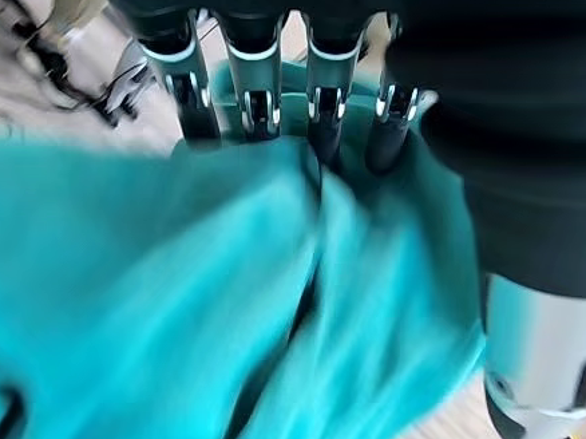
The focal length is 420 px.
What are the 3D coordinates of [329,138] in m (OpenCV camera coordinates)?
(0.014, -0.030, 0.157)

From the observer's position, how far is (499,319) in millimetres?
154

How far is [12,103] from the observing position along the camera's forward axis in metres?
1.295

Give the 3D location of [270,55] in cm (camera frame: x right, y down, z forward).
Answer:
(-0.7, -5.3, 13.9)

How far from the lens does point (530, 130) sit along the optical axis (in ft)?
0.255

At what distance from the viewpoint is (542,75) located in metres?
0.067

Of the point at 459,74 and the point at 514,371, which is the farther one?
the point at 514,371

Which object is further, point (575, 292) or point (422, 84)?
point (575, 292)

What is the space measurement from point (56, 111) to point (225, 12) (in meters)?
1.531

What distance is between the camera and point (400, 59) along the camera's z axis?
0.277 feet

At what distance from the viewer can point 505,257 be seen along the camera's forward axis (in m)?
0.111

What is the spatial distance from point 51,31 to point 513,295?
1.566 metres

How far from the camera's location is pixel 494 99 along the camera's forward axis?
74mm

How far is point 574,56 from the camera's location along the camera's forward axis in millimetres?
67

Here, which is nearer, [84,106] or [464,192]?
[464,192]

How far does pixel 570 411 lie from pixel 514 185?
138 millimetres

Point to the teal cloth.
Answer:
(155, 332)

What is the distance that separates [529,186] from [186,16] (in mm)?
90
